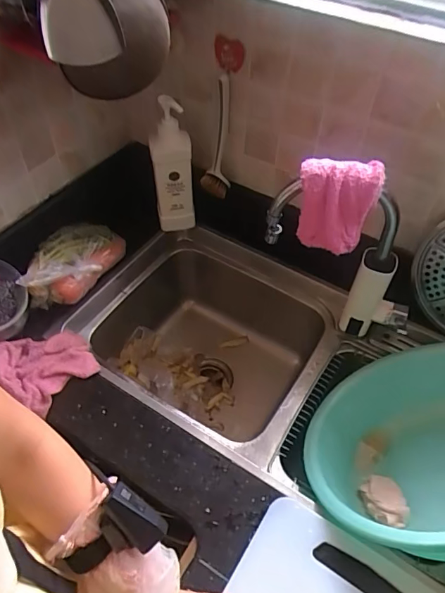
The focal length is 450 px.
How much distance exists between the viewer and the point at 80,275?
33.09 inches

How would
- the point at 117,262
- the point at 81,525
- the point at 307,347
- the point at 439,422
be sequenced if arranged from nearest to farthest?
the point at 81,525 → the point at 439,422 → the point at 117,262 → the point at 307,347

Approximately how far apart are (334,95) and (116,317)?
0.78 meters

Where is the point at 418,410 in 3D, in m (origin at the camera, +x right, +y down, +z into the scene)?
(0.341, 0.198, 0.778)

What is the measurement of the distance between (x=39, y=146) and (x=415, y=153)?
66.3 cm

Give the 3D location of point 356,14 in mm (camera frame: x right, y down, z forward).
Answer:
(191, -402, 637)

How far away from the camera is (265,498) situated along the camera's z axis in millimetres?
660

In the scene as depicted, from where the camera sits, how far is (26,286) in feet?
2.55

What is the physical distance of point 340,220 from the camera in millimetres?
627

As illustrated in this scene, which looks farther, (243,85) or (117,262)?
(117,262)

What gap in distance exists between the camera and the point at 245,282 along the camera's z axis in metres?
1.02

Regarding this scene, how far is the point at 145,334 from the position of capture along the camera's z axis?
3.461ft

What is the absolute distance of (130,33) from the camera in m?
0.58

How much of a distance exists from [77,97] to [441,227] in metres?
0.69

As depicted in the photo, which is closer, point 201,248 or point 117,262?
point 117,262

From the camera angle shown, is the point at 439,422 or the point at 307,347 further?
the point at 307,347

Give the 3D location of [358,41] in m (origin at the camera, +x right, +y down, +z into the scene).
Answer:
(0.197, -0.370, 0.649)

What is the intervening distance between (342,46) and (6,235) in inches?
26.27

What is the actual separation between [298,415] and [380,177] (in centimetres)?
42.4

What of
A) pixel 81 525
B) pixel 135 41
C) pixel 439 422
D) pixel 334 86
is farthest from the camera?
pixel 439 422

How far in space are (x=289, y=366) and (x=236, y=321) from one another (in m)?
0.17

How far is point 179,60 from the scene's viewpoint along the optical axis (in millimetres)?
827

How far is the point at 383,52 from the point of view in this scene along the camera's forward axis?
2.085ft
